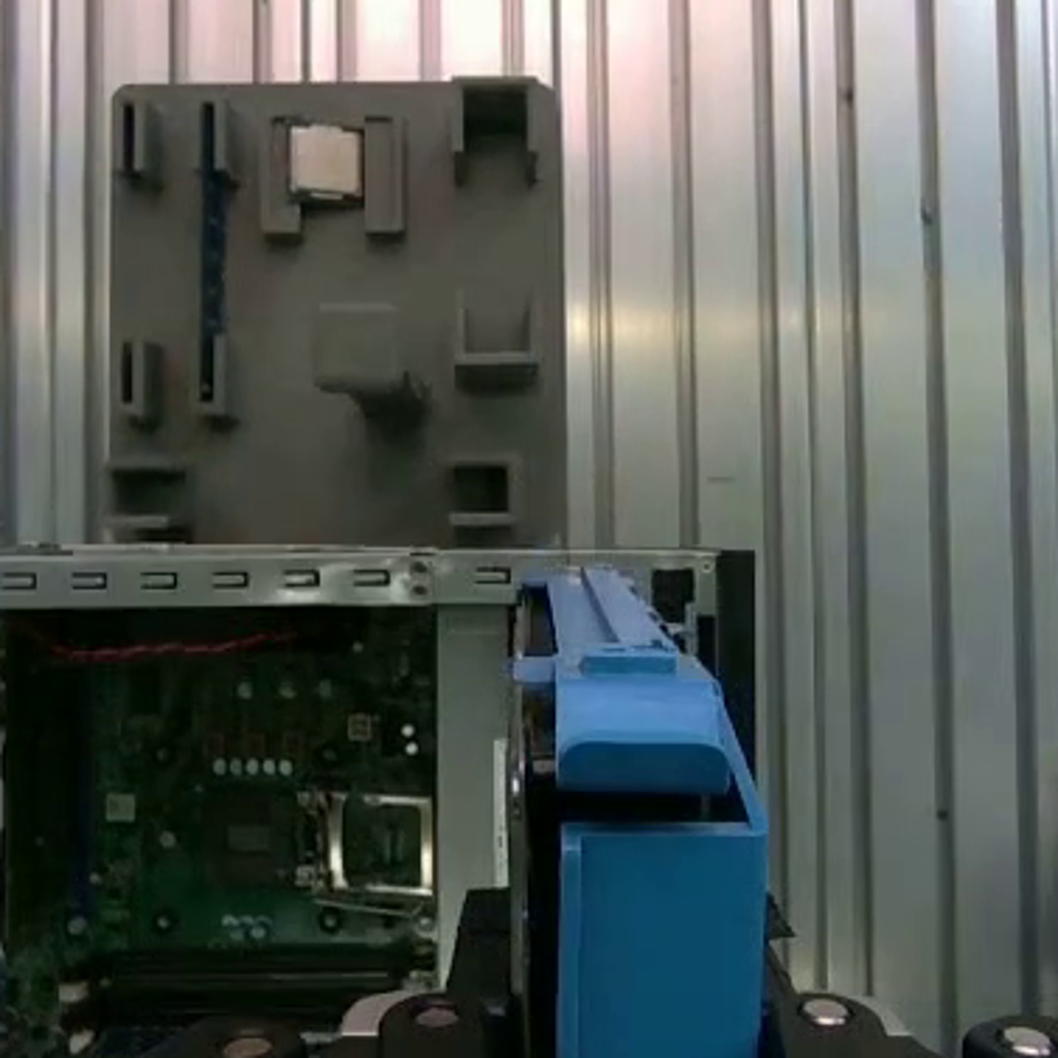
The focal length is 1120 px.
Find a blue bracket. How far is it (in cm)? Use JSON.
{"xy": [660, 899], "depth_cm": 11.1}
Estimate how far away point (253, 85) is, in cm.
52.0
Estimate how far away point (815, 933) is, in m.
0.524
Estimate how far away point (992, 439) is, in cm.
53.2
